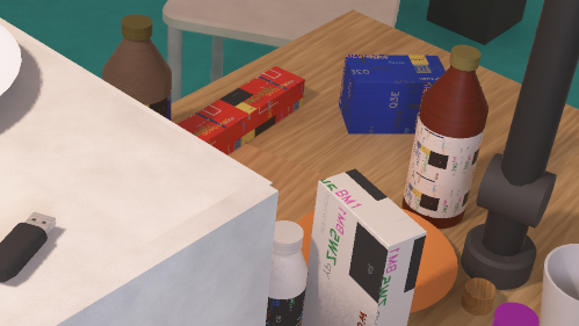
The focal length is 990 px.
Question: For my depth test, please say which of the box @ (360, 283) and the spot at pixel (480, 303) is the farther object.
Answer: The spot at pixel (480, 303).

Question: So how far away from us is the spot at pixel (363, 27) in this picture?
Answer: 56.5 inches.

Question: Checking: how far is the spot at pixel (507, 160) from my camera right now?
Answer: 36.7 inches.

